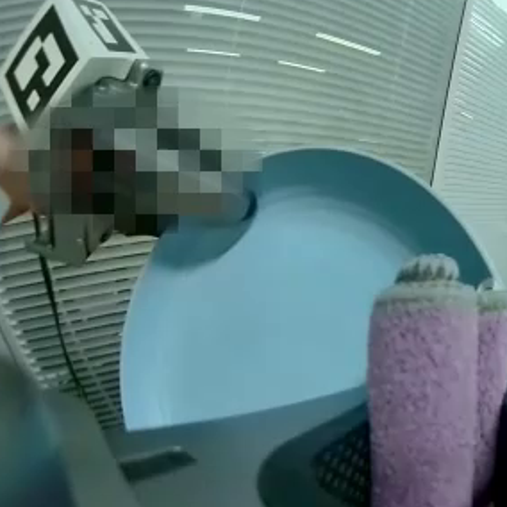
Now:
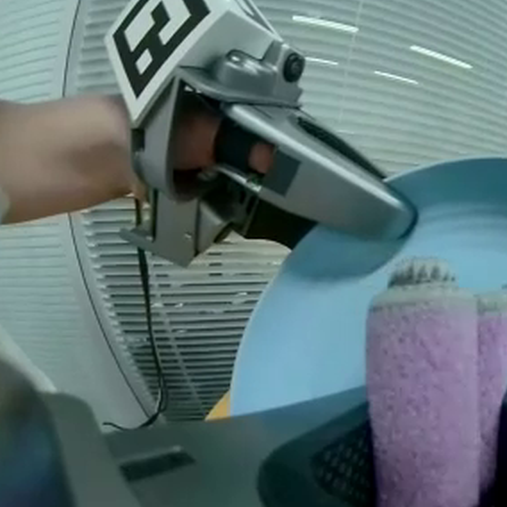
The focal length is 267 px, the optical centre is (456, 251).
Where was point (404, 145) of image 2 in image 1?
[304, 132]
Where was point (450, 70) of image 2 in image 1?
[349, 56]
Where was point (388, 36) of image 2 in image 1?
[286, 24]
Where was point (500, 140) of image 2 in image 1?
[403, 123]
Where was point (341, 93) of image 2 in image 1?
[239, 84]
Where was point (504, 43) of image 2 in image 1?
[405, 29]
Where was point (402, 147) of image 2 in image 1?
[302, 134]
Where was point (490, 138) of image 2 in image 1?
[392, 122]
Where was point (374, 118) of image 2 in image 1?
[272, 107]
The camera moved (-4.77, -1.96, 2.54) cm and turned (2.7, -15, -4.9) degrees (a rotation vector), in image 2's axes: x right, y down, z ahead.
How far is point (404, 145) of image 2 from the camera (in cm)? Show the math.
Same point in image 1: (304, 132)
Lens distortion: too large to triangulate
Depth by eye ≈ 53.3 cm
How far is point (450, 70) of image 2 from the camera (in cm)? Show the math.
Same point in image 1: (349, 56)
Lens distortion: too large to triangulate
Depth by eye ≈ 51.1 cm
